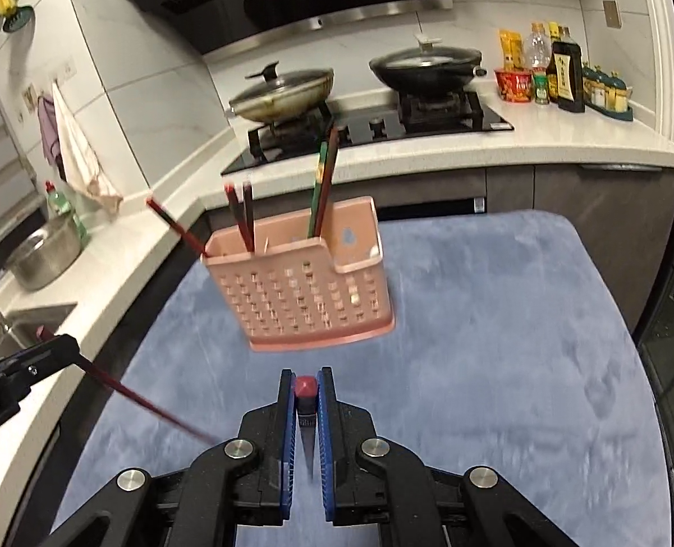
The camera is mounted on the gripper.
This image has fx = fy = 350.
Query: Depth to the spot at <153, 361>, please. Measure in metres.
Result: 0.456 m
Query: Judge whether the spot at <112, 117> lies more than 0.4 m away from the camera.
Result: Yes
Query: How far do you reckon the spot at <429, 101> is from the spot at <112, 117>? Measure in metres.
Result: 0.842 m
